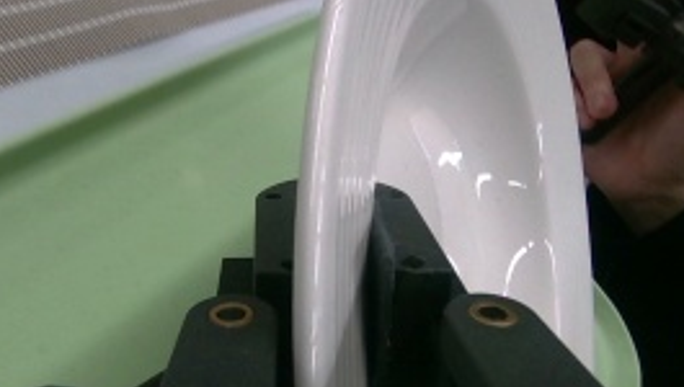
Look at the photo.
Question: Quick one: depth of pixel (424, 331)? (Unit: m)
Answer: 0.081 m.

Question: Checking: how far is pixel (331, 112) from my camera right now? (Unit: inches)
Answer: 3.1 in.

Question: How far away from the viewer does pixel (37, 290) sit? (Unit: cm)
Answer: 13.6 cm.

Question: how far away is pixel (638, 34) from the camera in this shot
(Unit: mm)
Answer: 340 mm.

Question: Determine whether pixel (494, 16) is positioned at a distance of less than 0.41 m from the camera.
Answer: Yes.

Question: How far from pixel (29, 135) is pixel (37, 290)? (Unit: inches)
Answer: 1.7 in.

